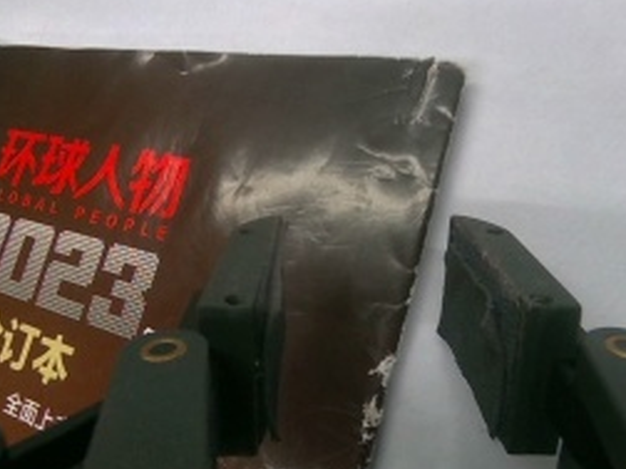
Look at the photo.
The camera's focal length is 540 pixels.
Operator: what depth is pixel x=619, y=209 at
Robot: about 10.7 cm
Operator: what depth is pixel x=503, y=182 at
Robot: about 11.7 cm
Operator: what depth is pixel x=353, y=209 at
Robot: about 12.8 cm
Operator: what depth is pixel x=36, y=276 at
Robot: about 15.6 cm
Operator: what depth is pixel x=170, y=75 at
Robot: about 15.8 cm
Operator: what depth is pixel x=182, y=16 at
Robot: about 16.8 cm
